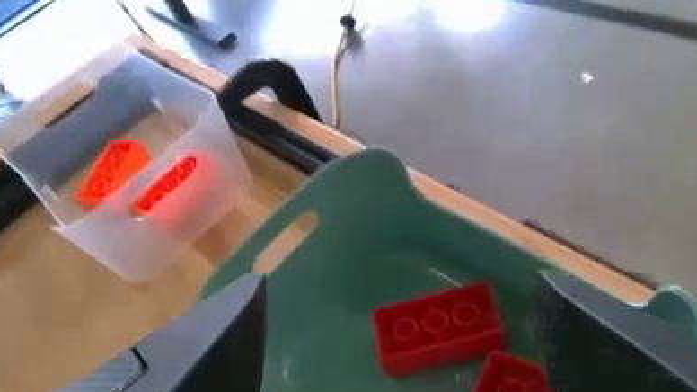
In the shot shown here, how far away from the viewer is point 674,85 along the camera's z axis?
1503mm

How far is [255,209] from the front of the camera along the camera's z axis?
1.492 ft

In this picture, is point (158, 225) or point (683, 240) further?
point (683, 240)

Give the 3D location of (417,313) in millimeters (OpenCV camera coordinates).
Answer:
(38, 64, 320)

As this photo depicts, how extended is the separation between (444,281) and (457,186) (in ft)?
3.901

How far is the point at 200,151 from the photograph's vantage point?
413mm

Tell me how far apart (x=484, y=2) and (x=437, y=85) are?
0.451m

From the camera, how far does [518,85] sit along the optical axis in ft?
5.567

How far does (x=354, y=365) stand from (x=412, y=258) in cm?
7.3

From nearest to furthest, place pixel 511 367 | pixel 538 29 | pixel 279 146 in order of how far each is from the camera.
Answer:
pixel 511 367 → pixel 279 146 → pixel 538 29

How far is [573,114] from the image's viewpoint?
1.548m

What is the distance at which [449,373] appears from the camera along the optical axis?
1.015ft

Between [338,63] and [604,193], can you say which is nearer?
[604,193]

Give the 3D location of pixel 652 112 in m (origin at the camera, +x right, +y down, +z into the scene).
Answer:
(0.769, -0.211, 1.464)

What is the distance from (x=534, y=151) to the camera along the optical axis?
1505 mm

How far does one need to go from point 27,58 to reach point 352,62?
5.885ft

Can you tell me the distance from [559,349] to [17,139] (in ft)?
1.713

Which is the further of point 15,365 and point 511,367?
point 15,365

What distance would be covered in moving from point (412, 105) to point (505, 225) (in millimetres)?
1458

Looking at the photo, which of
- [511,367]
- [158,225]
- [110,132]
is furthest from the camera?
[110,132]

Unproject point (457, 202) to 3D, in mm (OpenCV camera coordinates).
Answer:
(72, 4, 386)

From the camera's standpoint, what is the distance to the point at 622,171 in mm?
1371

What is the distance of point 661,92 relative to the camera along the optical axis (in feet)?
4.927
